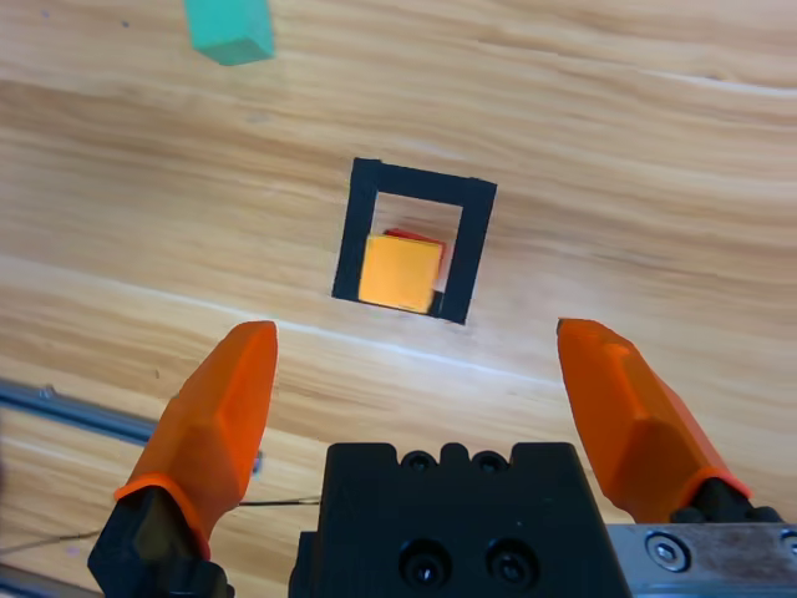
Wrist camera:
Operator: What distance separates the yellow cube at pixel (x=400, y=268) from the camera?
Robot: Approximately 10.9in.
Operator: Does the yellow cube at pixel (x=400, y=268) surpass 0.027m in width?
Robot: Yes.
